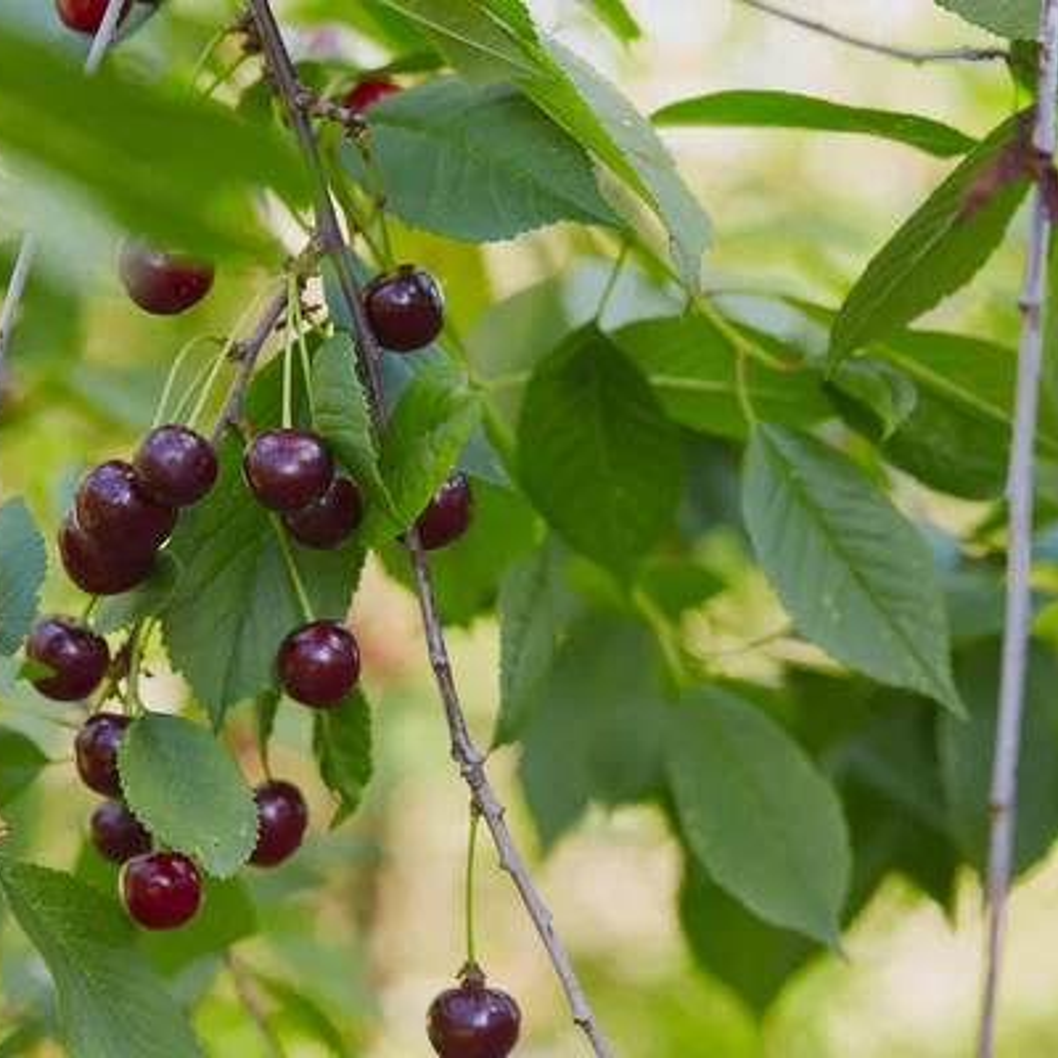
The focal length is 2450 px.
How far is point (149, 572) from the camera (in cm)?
46.1
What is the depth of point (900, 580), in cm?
51.5
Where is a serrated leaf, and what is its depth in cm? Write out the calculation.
Pixel: (847, 564)
Edges: (755, 432), (961, 715)
Size in pixels = √((961 - 755)² + (715 - 432)²) = 350 px
Physical size ≈ 7.4 cm
Depth = focal length × physical size / size in pixels = 2450 × 7.4 / 350 = 51.8 cm
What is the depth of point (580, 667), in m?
0.635
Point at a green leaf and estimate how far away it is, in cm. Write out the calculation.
Pixel: (813, 120)
Edges: (654, 112), (972, 138)
Size in pixels = √((972 - 654)² + (138 - 112)²) = 319 px
Physical size ≈ 6.6 cm
Depth = focal length × physical size / size in pixels = 2450 × 6.6 / 319 = 50.7 cm
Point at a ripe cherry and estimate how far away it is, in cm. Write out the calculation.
Pixel: (120, 511)
Edges: (83, 477), (160, 543)
Size in pixels = √((160 - 83)² + (543 - 477)²) = 101 px
Physical size ≈ 1.8 cm
Depth = focal length × physical size / size in pixels = 2450 × 1.8 / 101 = 43.7 cm
